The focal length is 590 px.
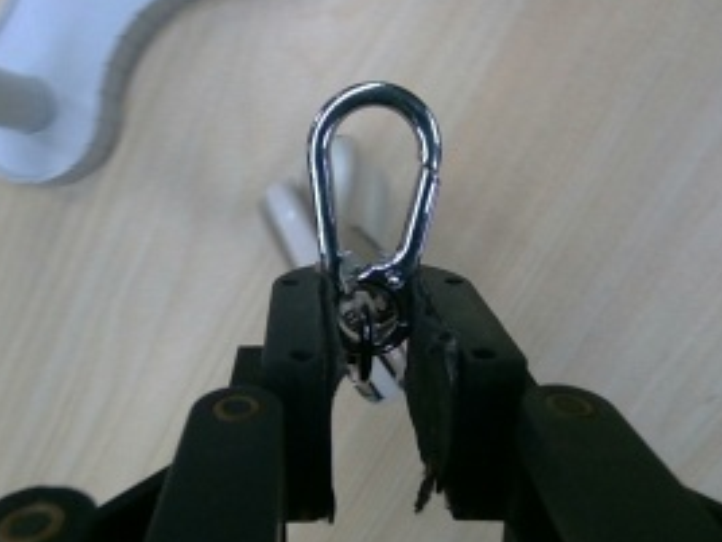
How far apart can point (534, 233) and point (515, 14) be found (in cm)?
7.7

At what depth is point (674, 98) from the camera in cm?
20.9

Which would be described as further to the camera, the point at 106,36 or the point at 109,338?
the point at 109,338

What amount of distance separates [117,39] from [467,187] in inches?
5.37

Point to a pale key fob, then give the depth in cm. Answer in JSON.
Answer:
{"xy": [289, 219], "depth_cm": 21.6}

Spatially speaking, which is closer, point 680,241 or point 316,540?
point 680,241

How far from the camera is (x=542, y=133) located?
0.212 meters

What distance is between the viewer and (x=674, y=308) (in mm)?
220

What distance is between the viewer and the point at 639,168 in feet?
0.698

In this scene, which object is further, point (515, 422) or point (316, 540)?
point (316, 540)

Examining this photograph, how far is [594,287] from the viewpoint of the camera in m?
0.220

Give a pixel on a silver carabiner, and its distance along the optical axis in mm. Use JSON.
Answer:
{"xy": [375, 171], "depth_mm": 216}

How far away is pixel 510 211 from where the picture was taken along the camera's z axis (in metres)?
0.217

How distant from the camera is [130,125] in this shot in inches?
8.60

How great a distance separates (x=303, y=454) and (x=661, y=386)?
0.191 m

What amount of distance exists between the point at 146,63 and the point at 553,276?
171 mm

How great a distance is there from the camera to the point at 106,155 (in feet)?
0.723

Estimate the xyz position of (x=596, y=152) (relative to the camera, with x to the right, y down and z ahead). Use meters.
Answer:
(0.083, -0.042, 0.213)

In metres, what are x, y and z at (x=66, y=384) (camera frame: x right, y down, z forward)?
(-0.123, 0.047, 0.236)
